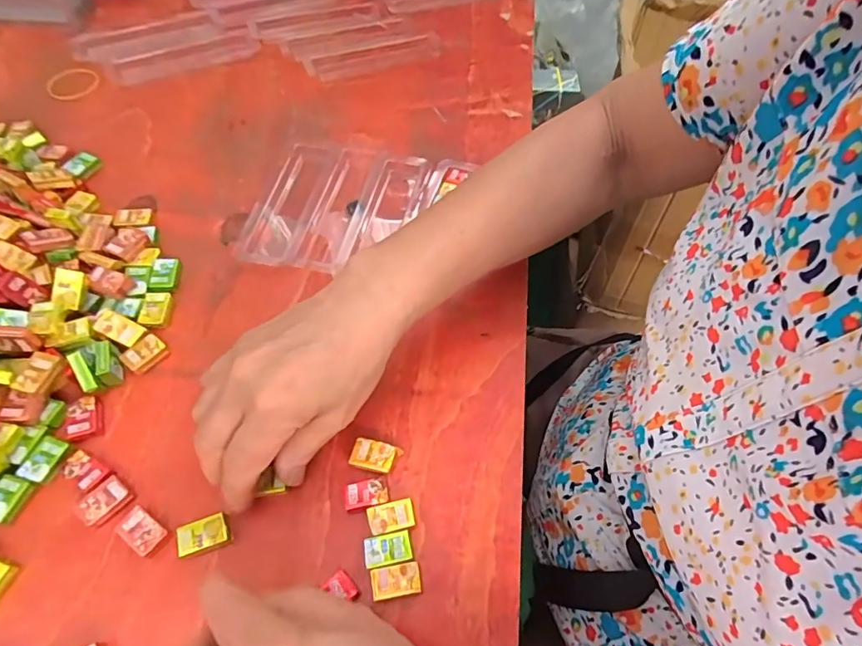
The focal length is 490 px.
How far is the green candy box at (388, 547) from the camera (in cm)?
27.7
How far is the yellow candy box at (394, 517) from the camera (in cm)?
28.6
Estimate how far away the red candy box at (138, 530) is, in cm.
27.2
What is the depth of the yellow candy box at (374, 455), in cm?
30.1
